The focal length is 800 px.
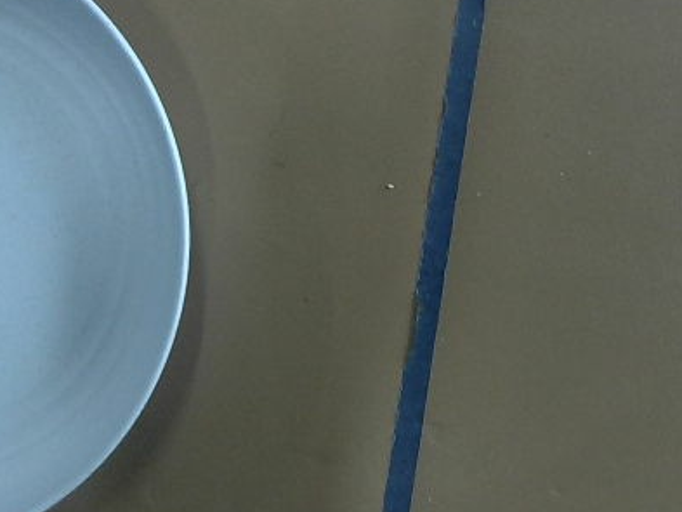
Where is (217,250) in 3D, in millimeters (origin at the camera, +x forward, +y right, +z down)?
(302, -46, -2)

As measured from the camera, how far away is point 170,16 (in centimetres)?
29.4

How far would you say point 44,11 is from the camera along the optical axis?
286 millimetres

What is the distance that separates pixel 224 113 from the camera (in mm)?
296

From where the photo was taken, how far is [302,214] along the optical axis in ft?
0.975

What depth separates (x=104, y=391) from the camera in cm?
29.4

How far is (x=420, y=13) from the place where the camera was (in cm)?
28.5

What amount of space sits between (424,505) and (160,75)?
0.616 ft

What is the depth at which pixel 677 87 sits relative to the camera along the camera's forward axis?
0.915ft

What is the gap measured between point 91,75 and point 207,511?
16.7 centimetres

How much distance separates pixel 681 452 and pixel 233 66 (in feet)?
0.712

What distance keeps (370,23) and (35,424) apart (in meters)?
0.190

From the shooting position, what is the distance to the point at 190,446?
310 mm

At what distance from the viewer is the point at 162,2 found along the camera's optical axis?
11.55 inches

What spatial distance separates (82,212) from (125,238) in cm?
1.9

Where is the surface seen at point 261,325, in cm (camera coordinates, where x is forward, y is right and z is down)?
(30.3, -3.0, 2.6)

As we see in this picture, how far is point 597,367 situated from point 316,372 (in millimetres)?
103

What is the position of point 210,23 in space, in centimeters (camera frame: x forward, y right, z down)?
(29.3, -4.8, -8.6)
